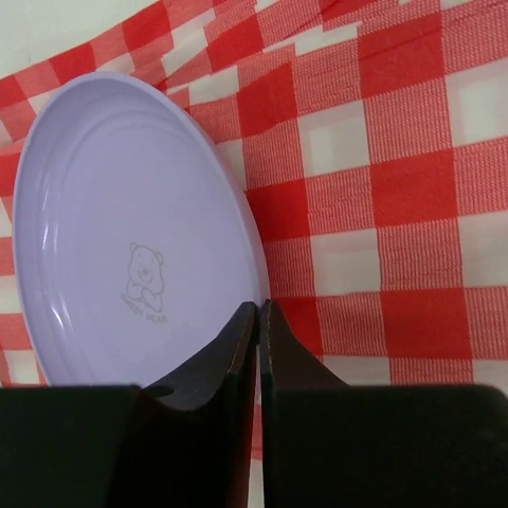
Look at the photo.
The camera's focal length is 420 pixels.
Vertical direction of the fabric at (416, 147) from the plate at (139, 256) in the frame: up
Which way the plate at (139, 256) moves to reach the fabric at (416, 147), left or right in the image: right.
